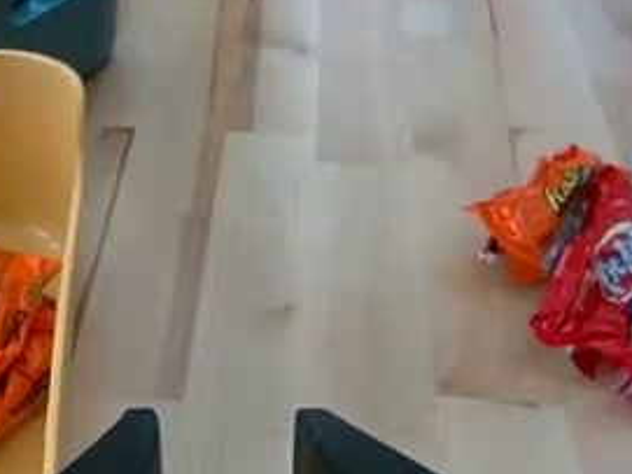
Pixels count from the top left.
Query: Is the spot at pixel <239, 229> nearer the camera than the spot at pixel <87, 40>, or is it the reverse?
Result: The spot at pixel <239, 229>.
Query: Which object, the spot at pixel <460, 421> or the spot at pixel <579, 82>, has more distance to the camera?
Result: That would be the spot at pixel <579, 82>.
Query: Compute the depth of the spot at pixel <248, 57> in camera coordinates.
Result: I'd estimate 0.417 m.
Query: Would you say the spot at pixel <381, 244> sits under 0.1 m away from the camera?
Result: no
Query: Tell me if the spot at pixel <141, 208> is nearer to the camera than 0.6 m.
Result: yes
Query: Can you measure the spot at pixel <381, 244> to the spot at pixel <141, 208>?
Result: approx 0.103 m
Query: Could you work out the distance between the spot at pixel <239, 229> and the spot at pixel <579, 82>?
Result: Close to 0.200 m.
